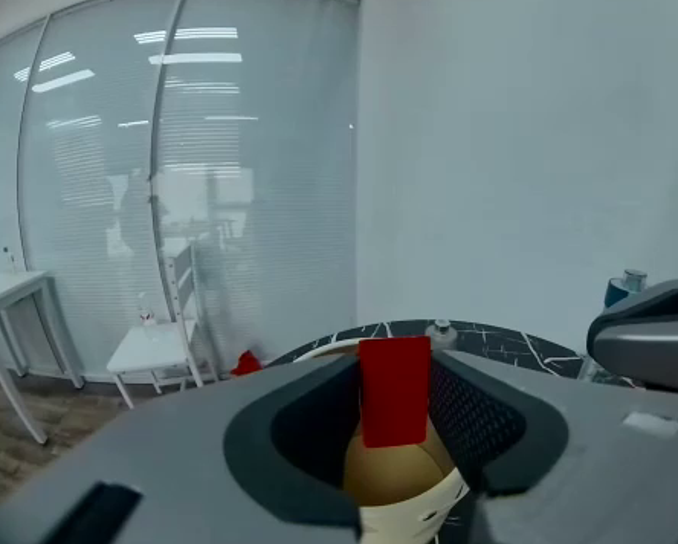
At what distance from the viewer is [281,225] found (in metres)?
1.231

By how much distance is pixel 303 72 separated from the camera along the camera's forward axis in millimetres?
986

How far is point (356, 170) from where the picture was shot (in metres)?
1.233

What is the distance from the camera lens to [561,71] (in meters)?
0.284

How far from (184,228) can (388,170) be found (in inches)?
43.47

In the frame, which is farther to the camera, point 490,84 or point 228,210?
point 228,210

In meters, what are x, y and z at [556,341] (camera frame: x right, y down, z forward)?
(0.604, 0.233, 0.477)

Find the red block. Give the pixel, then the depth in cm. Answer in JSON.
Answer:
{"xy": [394, 390], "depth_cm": 10.9}

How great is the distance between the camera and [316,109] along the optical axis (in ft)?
3.506

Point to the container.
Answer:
[394,498]

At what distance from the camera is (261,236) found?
122.6cm

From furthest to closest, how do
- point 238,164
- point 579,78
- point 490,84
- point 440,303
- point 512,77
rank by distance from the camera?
point 238,164 > point 440,303 > point 490,84 > point 512,77 > point 579,78

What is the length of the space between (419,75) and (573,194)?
90.1 centimetres

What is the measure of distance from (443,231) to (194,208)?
119.6 centimetres

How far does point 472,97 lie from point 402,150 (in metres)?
0.440

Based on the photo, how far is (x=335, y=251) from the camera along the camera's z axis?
1.339 meters

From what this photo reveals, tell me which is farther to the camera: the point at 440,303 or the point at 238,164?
the point at 238,164

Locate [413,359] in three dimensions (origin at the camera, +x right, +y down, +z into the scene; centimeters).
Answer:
(3.4, 4.4, 10.7)

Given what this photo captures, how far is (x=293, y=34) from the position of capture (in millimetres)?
894
